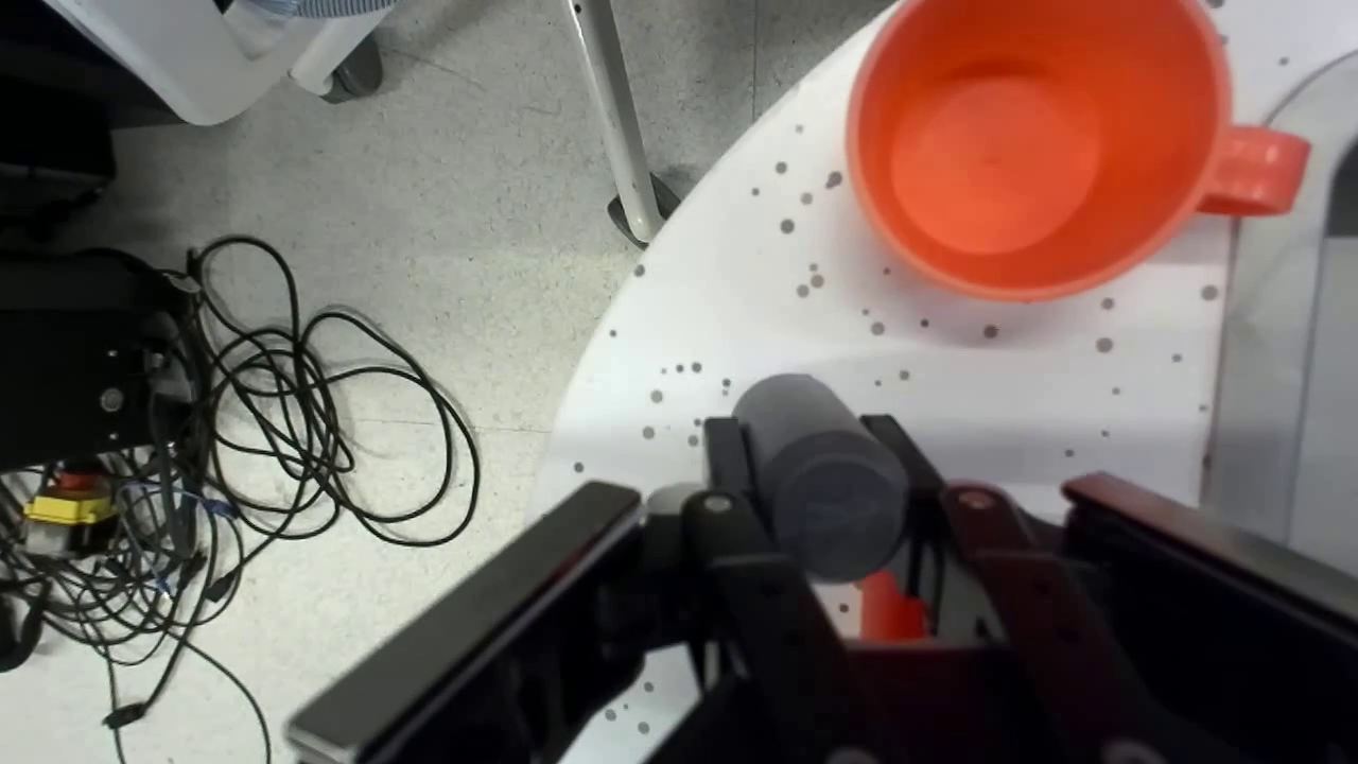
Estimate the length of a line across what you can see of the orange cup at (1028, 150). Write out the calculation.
Physical span ~ 7.5 cm
Endpoints: (846, 150), (1308, 150)
Apparent span = 1308 - 846 = 462 px
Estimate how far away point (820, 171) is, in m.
0.179
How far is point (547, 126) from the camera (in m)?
0.771
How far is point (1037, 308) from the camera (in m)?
0.171
